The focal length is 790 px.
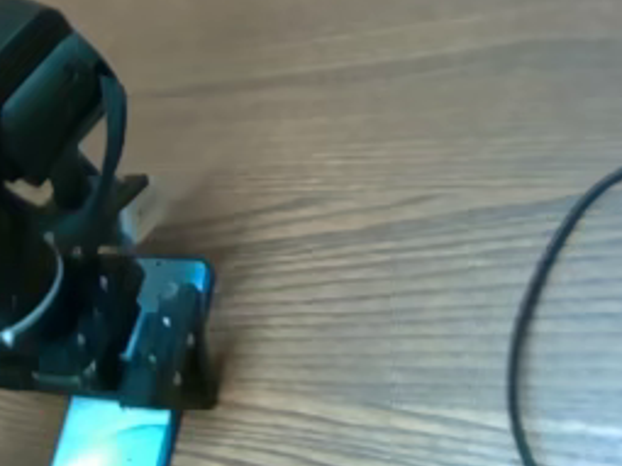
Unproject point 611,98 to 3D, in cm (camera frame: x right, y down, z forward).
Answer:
(16.0, -7.3, 44.5)

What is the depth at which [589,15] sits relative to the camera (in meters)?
0.473

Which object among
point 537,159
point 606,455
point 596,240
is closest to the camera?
point 606,455

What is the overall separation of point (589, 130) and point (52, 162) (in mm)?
283

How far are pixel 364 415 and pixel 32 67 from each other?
23.6 cm

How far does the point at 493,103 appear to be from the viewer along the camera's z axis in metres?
0.469

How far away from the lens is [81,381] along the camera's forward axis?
382 mm

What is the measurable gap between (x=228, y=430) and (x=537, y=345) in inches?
6.63

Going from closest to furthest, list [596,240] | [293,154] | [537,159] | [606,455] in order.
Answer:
[606,455]
[596,240]
[537,159]
[293,154]

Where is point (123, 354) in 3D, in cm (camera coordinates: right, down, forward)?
(-9.4, 6.1, 38.8)

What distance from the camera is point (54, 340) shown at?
0.370 meters

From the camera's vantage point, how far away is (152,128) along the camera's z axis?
55.8 cm

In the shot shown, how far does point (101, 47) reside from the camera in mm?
618

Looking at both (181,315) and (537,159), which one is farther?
(537,159)

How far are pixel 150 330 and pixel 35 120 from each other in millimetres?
126

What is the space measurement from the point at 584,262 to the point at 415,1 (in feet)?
0.694

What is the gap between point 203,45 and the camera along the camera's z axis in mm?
577

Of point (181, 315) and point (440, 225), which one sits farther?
point (440, 225)

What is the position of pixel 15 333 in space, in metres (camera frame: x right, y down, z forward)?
(-0.137, 0.046, 0.356)

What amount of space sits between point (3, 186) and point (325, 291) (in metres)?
0.193

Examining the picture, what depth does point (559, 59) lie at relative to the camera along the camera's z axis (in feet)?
1.534

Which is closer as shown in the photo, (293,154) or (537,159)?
(537,159)

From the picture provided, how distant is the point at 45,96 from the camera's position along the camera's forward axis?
1.031 feet
